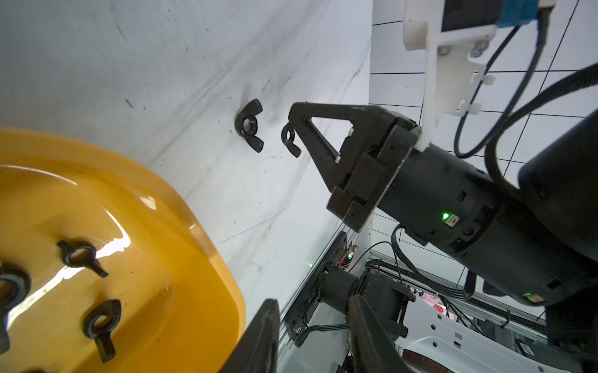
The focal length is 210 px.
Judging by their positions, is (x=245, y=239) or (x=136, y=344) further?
(x=245, y=239)

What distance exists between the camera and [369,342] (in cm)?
6.1

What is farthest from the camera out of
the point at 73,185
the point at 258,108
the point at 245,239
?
the point at 245,239

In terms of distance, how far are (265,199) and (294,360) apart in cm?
28.9

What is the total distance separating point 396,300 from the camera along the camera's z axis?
0.319 metres

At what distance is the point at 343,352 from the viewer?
0.199 ft

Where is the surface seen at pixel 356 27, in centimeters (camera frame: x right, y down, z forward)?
(7.3, -21.5, 30.2)

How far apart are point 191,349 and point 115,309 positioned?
1.94 inches

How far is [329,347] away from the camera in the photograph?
0.229 feet

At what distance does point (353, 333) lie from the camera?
74 mm

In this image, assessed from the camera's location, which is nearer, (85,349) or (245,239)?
(85,349)

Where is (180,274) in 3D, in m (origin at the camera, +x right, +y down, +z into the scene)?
(-0.081, 0.054, 0.135)

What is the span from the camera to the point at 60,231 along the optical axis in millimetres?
94

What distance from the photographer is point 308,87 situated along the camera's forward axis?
0.250 metres

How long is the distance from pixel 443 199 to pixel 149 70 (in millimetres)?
184

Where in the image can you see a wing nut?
(290,139)

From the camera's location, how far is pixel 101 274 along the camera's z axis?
10.2 centimetres
